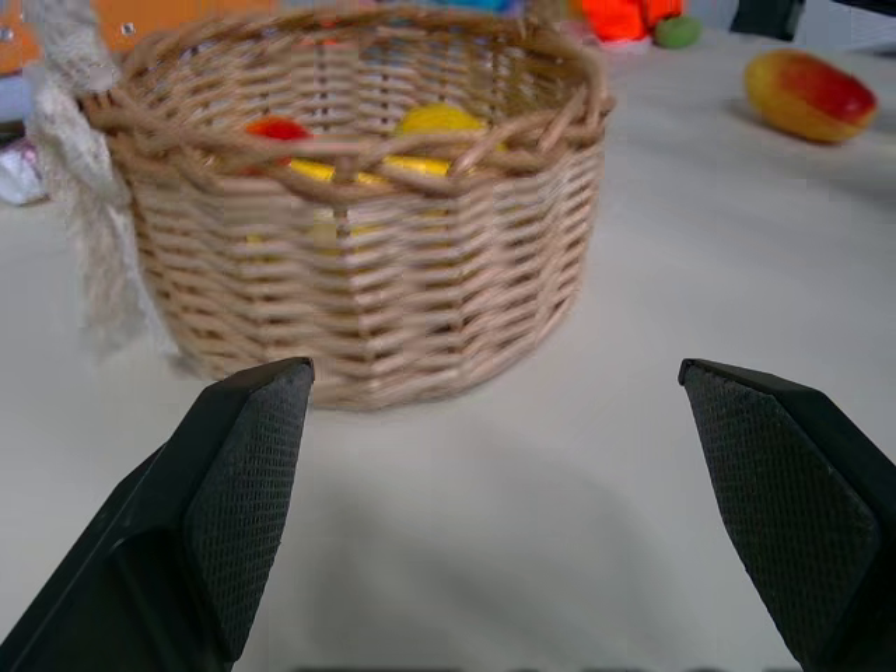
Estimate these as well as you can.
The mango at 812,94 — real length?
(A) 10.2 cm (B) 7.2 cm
(A)
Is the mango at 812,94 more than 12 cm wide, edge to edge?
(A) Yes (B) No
(B)
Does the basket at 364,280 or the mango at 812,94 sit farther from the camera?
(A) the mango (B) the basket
(A)
